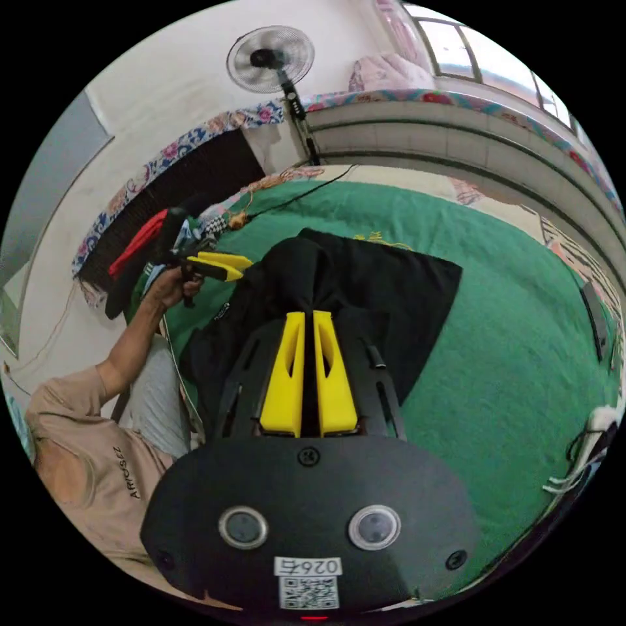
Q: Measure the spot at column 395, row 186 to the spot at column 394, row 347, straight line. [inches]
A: 20.3
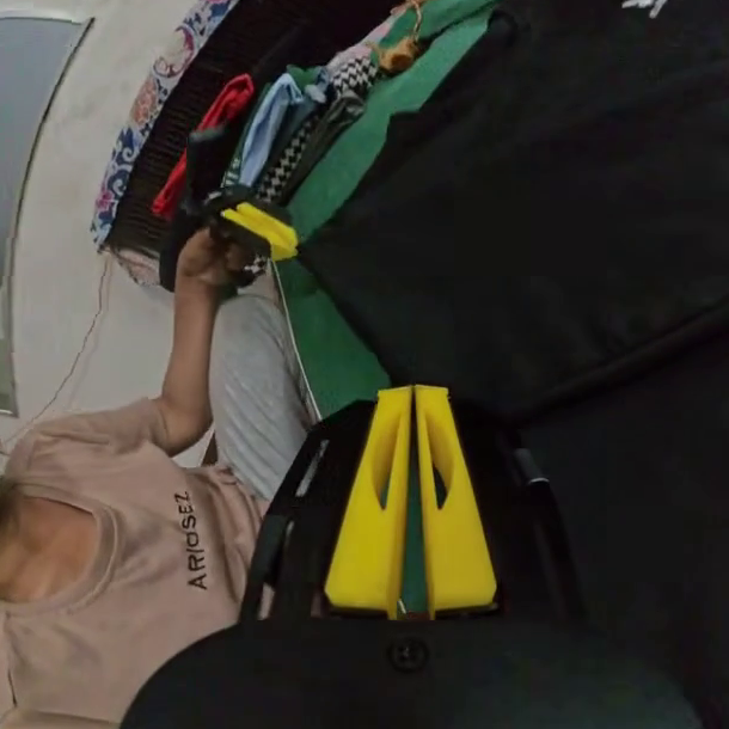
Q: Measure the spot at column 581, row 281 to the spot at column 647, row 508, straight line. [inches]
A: 5.0
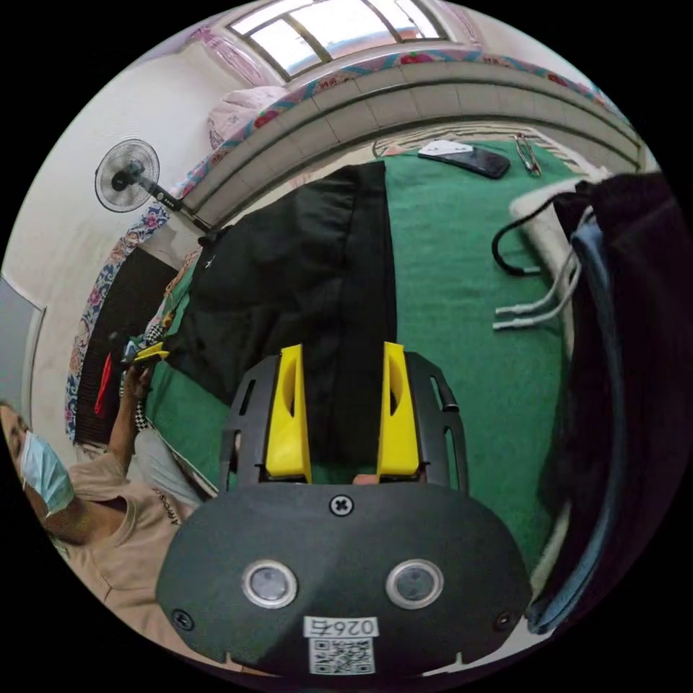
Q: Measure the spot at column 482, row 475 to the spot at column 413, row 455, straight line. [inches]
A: 5.3
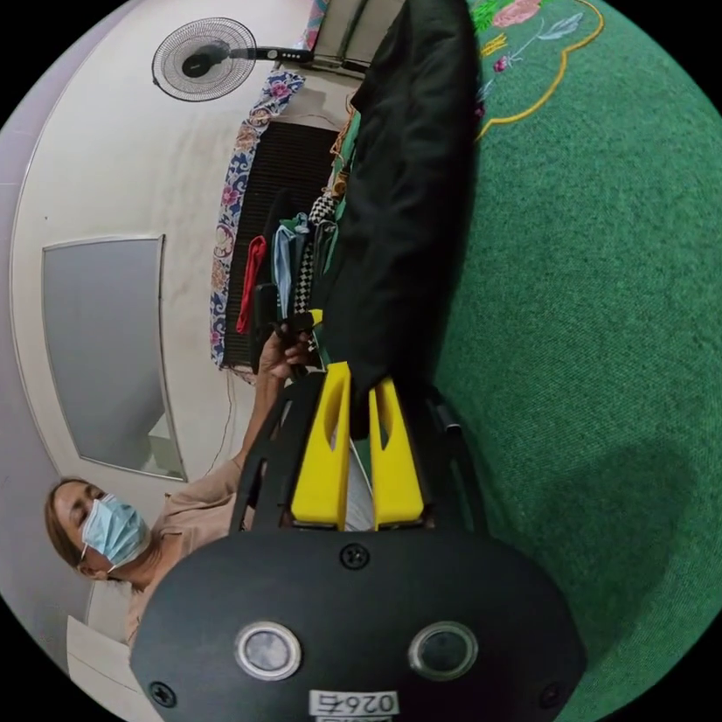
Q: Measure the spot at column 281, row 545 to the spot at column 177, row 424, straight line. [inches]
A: 83.0
